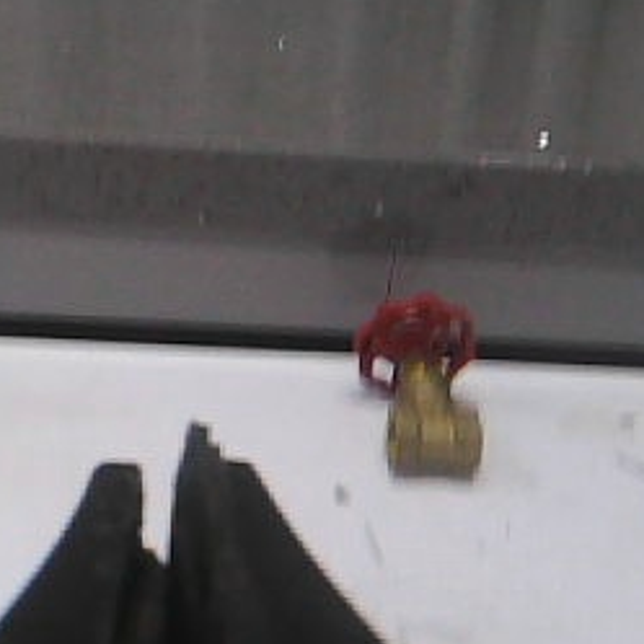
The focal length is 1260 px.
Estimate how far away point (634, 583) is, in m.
0.439
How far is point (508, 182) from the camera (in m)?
0.554
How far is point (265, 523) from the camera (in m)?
0.104
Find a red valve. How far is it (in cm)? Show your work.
Position in the image: (422, 327)
Endpoints: (355, 349), (475, 329)
Apparent size = √((475 - 355)² + (349 - 329)²) = 122 px
Actual size ≈ 5.1 cm
Distance = focal length · actual size / apparent size = 1260 · 5.1 / 122 = 52.7 cm
